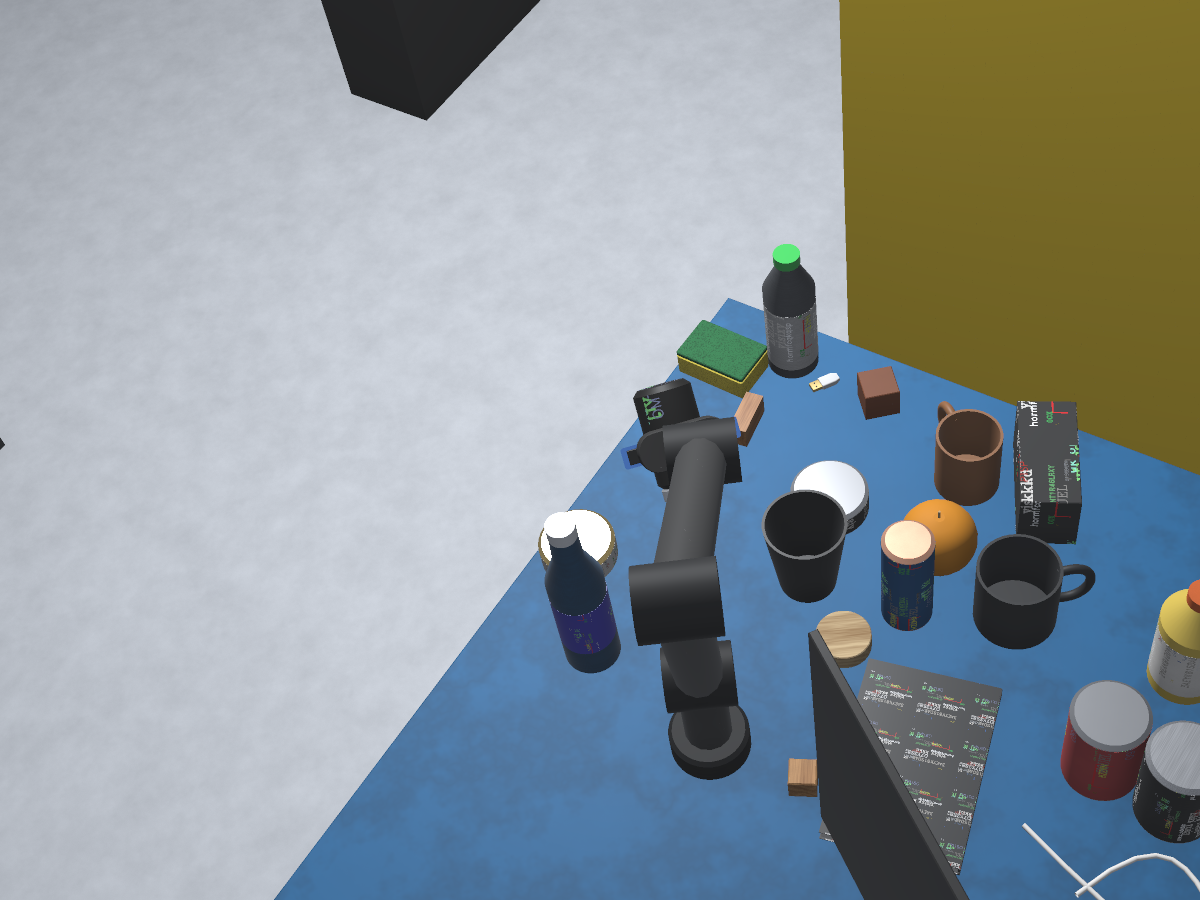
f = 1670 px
Q1. What's the can at <1105, 739>'s width? Tell me briefly.
A1. Approximately 0.07 m.

Q2. how wide the mug at <1022, 581> is? Answer in a sentence.
A2. That'd be about 0.09 m.

Q3. How far back from the lens is the block at <878, 392>? Tell me briefly.
A3. Roughly 1.89 m.

